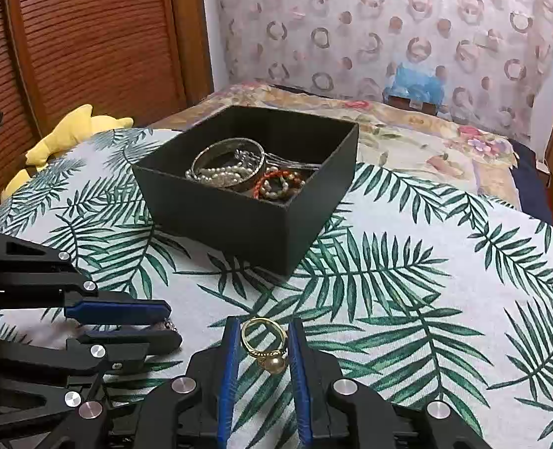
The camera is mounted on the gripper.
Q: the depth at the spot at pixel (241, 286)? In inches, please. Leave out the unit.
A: 7.5
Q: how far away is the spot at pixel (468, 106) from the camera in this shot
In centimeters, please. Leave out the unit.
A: 156.8
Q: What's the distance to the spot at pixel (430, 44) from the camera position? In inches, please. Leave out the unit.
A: 58.6
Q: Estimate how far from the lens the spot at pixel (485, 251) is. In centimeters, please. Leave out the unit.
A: 19.9
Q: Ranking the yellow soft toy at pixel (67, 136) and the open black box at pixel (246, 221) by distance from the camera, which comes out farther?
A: yellow soft toy
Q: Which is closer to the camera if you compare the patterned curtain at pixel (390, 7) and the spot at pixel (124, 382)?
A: spot at pixel (124, 382)
